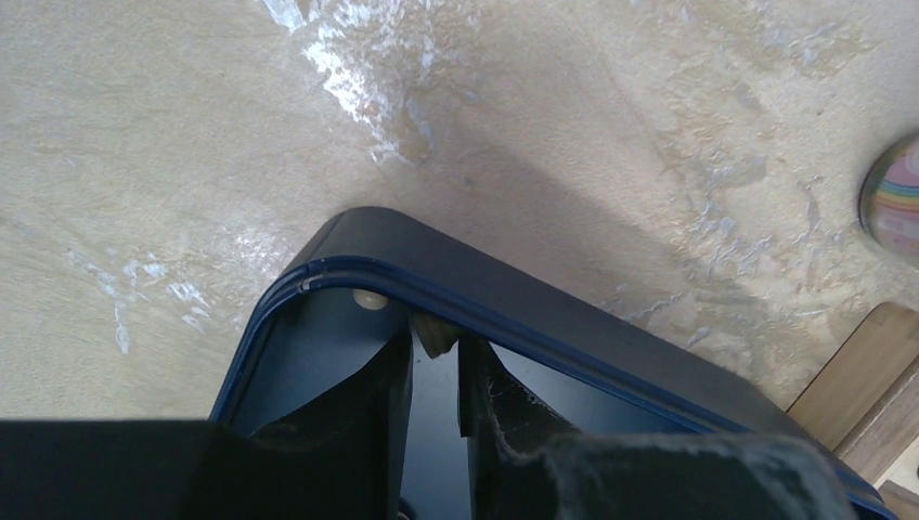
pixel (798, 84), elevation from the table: 0.00 m
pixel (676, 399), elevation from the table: 0.05 m
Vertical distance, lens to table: 0.14 m
